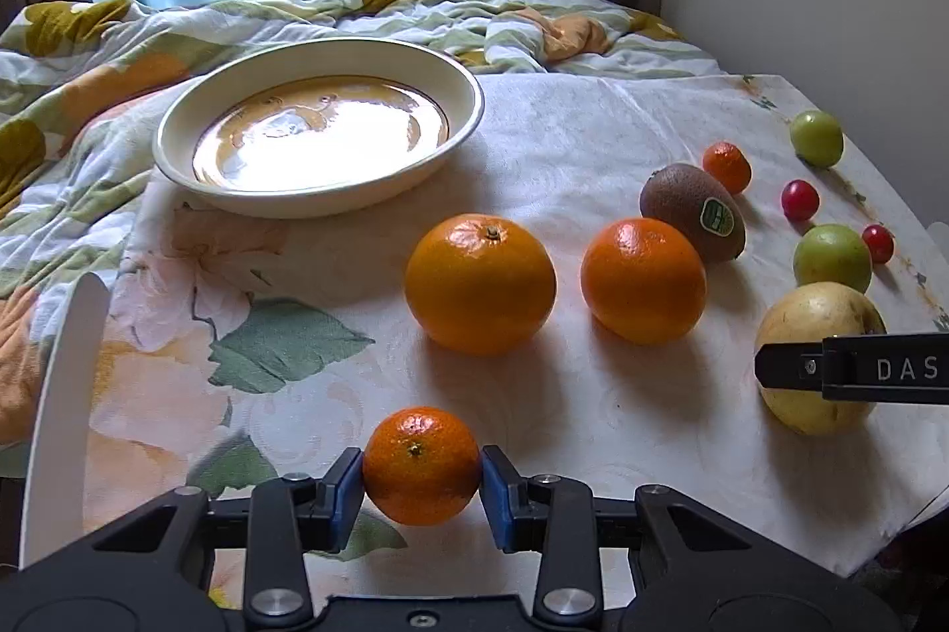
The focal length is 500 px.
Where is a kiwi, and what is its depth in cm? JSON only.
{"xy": [692, 211], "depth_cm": 21.5}
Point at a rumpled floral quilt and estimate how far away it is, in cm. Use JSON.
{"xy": [24, 181], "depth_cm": 58.7}
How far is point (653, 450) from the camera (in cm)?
17.9
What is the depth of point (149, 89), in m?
0.656
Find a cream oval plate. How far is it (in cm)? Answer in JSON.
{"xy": [315, 137], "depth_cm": 28.1}
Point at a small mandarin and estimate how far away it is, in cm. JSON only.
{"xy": [423, 467], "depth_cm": 13.1}
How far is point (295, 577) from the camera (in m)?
0.067
